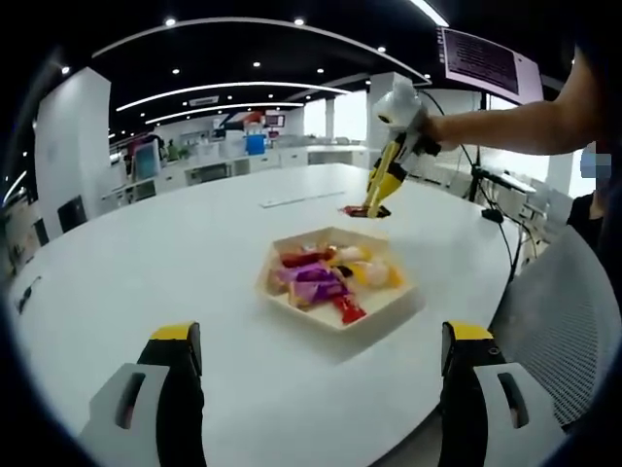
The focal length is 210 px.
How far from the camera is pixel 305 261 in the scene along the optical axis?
12.13 inches

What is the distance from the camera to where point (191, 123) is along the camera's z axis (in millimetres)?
5041

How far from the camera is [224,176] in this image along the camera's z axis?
120.33 inches

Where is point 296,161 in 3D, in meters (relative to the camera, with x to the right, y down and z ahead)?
(-0.298, -1.008, 2.622)

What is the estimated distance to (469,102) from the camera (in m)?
2.825

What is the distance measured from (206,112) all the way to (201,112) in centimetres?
17.2

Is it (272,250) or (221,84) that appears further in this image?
(221,84)

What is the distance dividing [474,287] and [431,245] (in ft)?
0.467

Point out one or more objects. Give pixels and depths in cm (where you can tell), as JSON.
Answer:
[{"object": "round white table", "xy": [146, 253], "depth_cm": 34.5}, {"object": "grey mesh chair", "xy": [564, 321]}]

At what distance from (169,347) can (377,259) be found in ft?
1.029

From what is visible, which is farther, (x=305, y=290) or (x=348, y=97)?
(x=348, y=97)

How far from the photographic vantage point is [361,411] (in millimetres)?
129

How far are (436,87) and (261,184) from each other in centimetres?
512.1

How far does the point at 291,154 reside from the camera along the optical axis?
8.397 feet

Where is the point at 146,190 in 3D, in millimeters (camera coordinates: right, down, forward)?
(-2371, -632, 2024)

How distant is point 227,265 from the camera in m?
0.326

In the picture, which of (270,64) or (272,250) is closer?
(272,250)

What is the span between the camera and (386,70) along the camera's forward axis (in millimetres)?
3318
